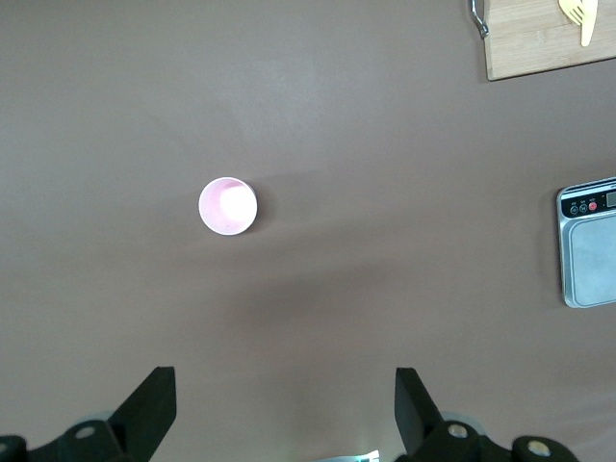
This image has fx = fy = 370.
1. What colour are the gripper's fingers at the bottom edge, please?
The gripper's fingers are black.
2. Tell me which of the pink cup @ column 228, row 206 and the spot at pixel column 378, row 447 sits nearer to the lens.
the pink cup @ column 228, row 206
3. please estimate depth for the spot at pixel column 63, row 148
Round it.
54 centimeters
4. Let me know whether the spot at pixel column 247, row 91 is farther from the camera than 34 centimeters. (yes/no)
yes
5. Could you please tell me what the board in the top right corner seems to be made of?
The board seems to be made of light-coloured wood.
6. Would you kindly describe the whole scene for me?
The photo looks down on a plain, greyish-brown surface with a round, pale pink cup standing left of centre. On the right are a silver device with buttons and a small display, and a board with a fork and another utensil on it. Two gripper fingers reach in from the bottom edge.
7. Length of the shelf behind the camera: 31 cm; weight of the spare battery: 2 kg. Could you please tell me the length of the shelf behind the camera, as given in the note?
31 cm
